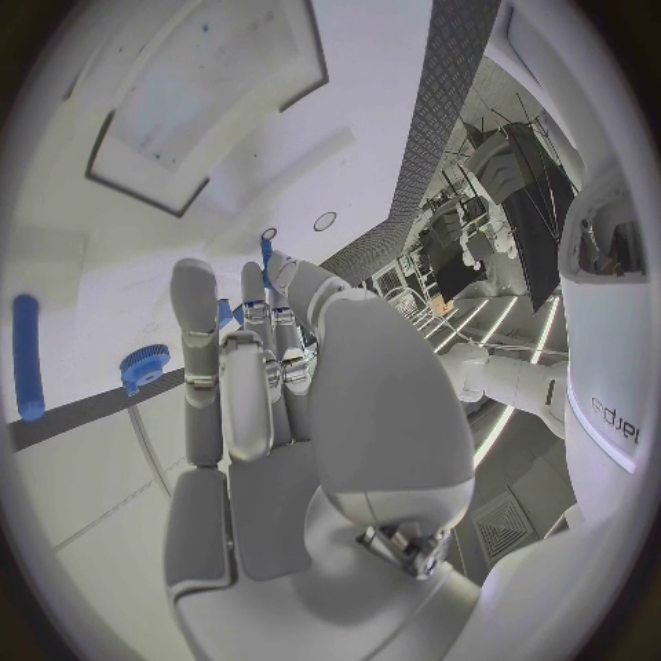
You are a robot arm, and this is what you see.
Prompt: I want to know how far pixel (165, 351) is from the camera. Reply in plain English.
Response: The estimated depth of pixel (165, 351) from the camera is 16.0 cm.

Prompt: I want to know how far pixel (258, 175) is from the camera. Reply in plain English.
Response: The estimated depth of pixel (258, 175) from the camera is 7.6 cm.

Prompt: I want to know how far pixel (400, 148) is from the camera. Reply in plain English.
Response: The estimated depth of pixel (400, 148) from the camera is 10.1 cm.

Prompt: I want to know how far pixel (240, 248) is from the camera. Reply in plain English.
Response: The estimated depth of pixel (240, 248) from the camera is 11.7 cm.

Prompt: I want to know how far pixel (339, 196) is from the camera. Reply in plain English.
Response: The estimated depth of pixel (339, 196) from the camera is 12.6 cm.

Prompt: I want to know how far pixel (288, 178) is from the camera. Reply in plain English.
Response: The estimated depth of pixel (288, 178) from the camera is 8.8 cm.

